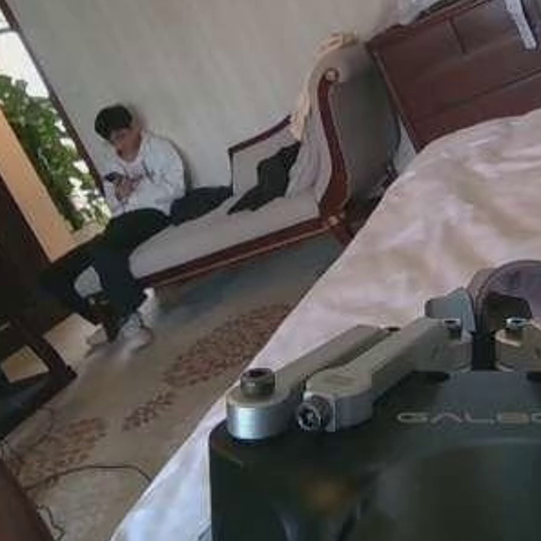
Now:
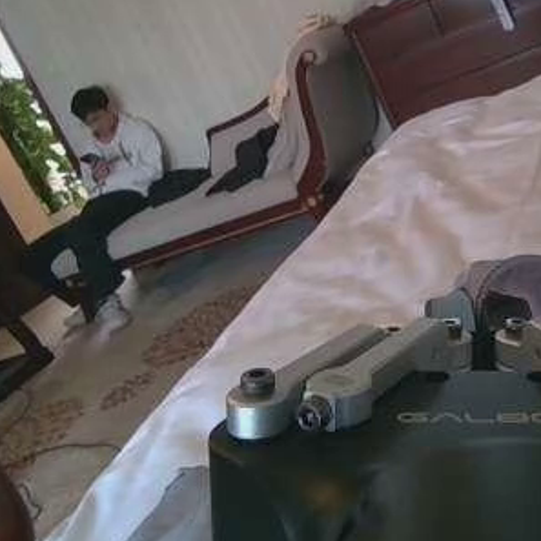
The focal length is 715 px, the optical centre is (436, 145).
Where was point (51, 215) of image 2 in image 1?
[75, 233]
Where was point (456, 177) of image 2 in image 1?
[486, 200]
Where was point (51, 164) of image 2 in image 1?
[75, 182]
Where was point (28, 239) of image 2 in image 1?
[52, 257]
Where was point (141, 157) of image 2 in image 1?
[163, 175]
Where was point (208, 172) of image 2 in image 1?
[230, 190]
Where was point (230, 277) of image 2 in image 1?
[251, 296]
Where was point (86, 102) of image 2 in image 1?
[110, 121]
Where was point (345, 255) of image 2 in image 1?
[374, 281]
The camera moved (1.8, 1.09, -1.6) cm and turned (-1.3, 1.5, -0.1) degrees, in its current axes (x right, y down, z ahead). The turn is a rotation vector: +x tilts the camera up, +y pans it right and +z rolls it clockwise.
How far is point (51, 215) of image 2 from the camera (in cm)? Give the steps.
In image 1: (75, 233)
Lens distortion: small
With the camera's turn undone = (75, 233) rotated by (1.3, -1.5, 0.1) degrees = (52, 217)
Disparity in y = 217 - 215 = 2 px, too small to triangulate
Depth by eye ≈ 529.2 cm
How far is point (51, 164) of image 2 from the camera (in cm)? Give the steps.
In image 1: (75, 182)
Lens distortion: small
With the camera's turn undone = (75, 182) rotated by (1.3, -1.5, 0.1) degrees = (51, 165)
Disparity in y = 165 - 164 = 1 px, too small to triangulate
Depth by eye ≈ 531.0 cm
